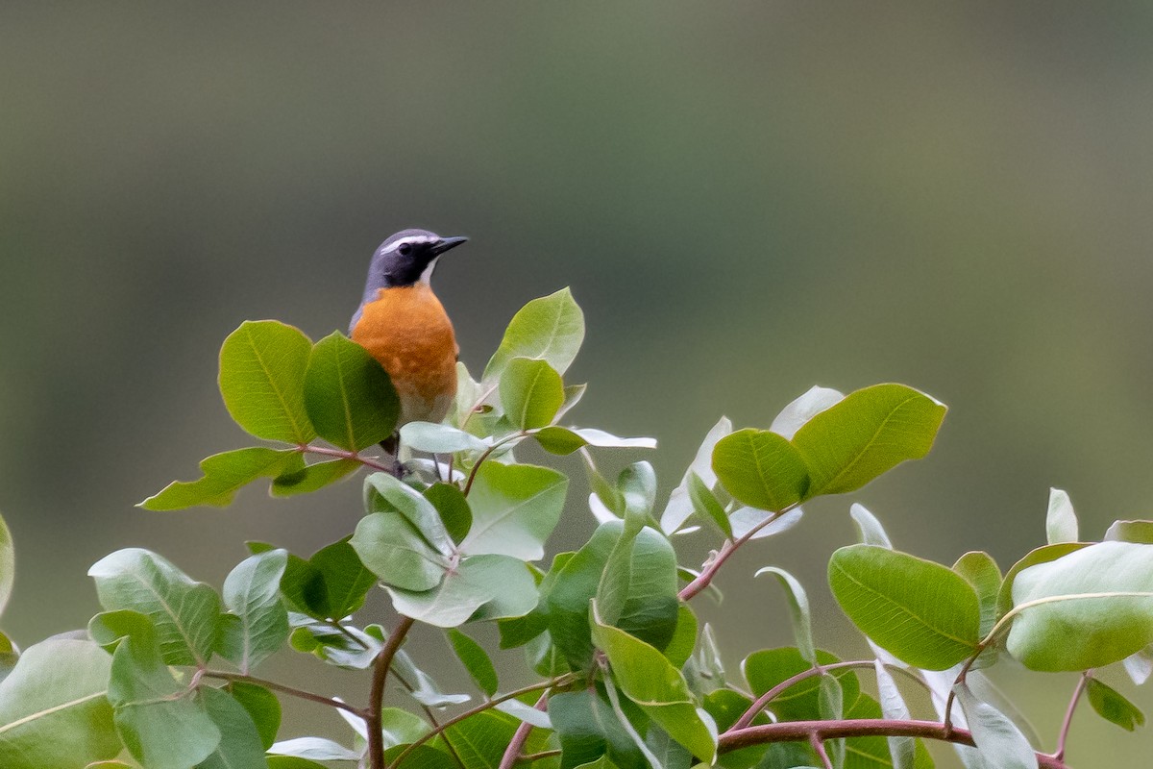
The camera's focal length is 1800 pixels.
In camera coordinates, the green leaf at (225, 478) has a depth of 64.1 centimeters.
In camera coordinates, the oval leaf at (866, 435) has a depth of 60.5 centimeters.
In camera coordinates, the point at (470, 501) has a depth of 61.7 centimeters.
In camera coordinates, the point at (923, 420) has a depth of 60.0 centimeters.
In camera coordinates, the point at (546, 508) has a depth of 61.2 centimeters.
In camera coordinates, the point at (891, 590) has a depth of 58.0 centimeters.
